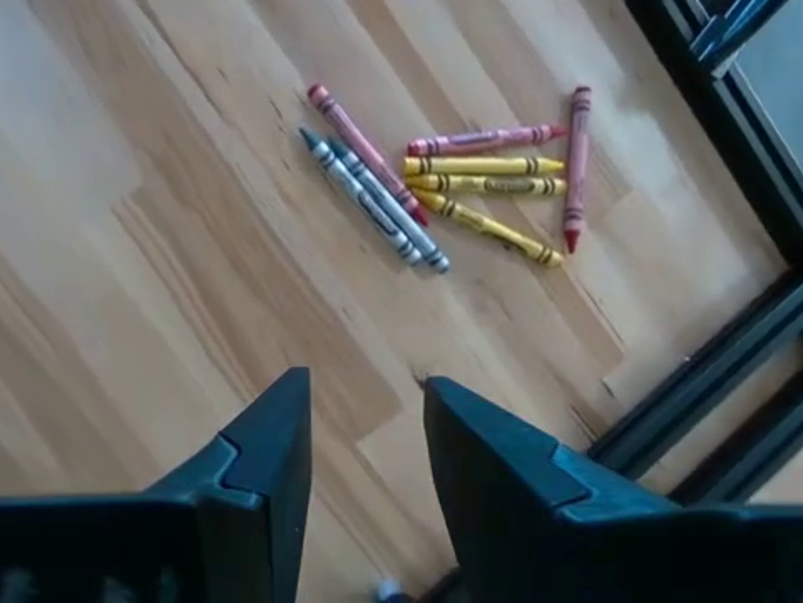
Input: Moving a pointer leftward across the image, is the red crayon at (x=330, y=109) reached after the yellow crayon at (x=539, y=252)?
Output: Yes.
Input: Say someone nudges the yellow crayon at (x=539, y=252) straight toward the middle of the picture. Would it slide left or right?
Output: Left.
